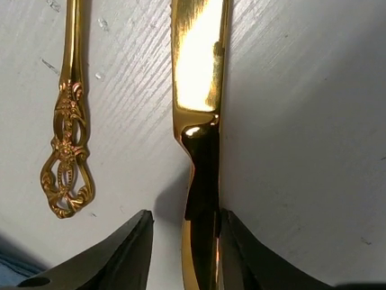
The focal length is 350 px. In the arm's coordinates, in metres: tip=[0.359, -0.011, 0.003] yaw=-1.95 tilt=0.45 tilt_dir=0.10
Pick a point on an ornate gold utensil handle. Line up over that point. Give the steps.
Ornate gold utensil handle: pixel (68, 152)
Where the gripper would land: (186, 219)
Gap right in the image ≈ -0.047 m
Gap up in the image ≈ 0.028 m
Image right, in the arm's axes = (cos(yaw), sin(yaw)) = (cos(-1.95), sin(-1.95)) = (-0.370, -0.929)
Image up, in the arm's axes = (-sin(yaw), cos(yaw)) = (0.929, -0.370)
Move = gap right × image right + gap up × image up = -0.047 × (-0.370, -0.929) + 0.028 × (0.929, -0.370) = (0.043, 0.033) m
Target = tip + move = (0.359, -0.011) + (0.043, 0.033) = (0.402, 0.022) m
Length of the move = √(0.043² + 0.033²) = 0.054 m
Lined up already (within 0.02 m)? 0.054 ≥ 0.02, so no
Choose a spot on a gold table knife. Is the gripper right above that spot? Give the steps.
Gold table knife: pixel (200, 49)
Where the gripper would land: (186, 219)
Gap right in the image ≈ 0.007 m
Gap up in the image ≈ 0.069 m
Image right, in the arm's axes = (cos(yaw), sin(yaw)) = (cos(-1.95), sin(-1.95)) = (-0.370, -0.929)
Image up, in the arm's axes = (-sin(yaw), cos(yaw)) = (0.929, -0.370)
Move = gap right × image right + gap up × image up = 0.007 × (-0.370, -0.929) + 0.069 × (0.929, -0.370) = (0.062, -0.032) m
Target = tip + move = (0.359, -0.011) + (0.062, -0.032) = (0.421, -0.043) m
Length of the move = √(0.062² + (-0.032)²) = 0.070 m
Lined up (within 0.02 m)? 0.070 ≥ 0.02, so no
